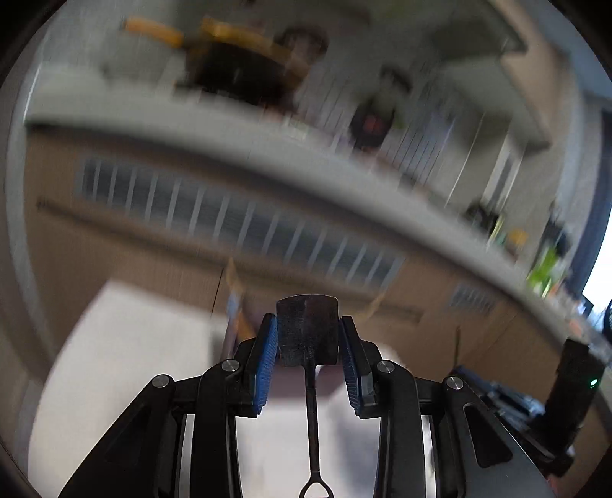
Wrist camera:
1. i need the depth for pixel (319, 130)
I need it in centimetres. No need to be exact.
Roughly 77 centimetres
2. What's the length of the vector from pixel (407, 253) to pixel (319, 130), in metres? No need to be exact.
Roughly 0.61 metres
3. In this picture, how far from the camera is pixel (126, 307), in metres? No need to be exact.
Roughly 0.30 metres
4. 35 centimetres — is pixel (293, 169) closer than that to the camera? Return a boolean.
True
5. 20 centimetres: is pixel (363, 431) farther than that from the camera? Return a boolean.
True
